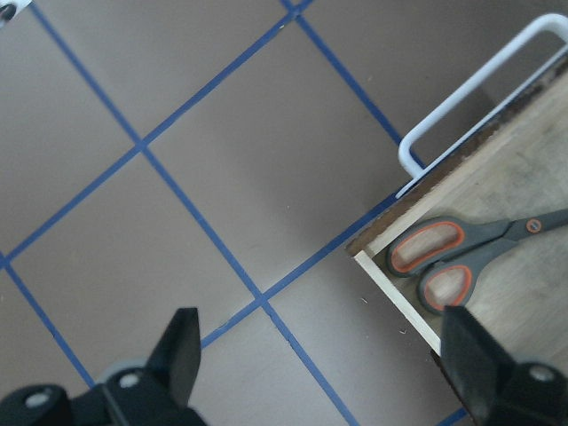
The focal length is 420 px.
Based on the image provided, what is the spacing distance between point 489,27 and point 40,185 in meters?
0.52

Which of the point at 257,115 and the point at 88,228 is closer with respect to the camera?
the point at 257,115

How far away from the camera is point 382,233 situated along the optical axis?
32.4 centimetres

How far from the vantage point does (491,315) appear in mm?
342

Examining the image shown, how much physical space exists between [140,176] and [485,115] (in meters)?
0.37

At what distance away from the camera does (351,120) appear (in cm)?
43.0

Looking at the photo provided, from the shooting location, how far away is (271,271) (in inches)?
17.96

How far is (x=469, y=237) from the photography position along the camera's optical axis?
33.6cm

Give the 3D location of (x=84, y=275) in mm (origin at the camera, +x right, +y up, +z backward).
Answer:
(-242, -75, -487)

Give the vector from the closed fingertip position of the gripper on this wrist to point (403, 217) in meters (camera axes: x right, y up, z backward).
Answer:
(0.075, 0.034, -0.162)

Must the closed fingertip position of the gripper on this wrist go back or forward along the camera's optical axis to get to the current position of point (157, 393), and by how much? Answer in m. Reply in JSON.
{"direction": "back", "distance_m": 0.067}

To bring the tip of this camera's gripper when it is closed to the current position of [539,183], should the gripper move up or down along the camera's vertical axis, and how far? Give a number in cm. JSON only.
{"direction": "up", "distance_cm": 6.1}

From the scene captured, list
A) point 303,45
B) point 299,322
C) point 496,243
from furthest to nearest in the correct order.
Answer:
point 299,322 > point 303,45 > point 496,243

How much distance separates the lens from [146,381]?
0.10 m

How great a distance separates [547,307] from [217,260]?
1.041ft

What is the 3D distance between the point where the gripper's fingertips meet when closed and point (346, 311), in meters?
0.30

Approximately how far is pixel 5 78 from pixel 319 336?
1.521ft

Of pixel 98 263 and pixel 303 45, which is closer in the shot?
pixel 303 45

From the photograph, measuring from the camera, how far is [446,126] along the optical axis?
419mm

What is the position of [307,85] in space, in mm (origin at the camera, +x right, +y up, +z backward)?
(17, 131, -433)

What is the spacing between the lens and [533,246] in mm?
336

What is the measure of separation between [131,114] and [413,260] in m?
0.34

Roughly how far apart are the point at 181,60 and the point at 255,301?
27.4 cm

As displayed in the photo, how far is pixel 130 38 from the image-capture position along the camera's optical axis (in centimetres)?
45.2

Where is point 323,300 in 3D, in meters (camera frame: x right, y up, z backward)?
(0.035, -0.097, -0.452)

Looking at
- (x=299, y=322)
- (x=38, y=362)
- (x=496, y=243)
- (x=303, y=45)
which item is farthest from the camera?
(x=38, y=362)

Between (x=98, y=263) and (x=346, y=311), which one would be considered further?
(x=98, y=263)
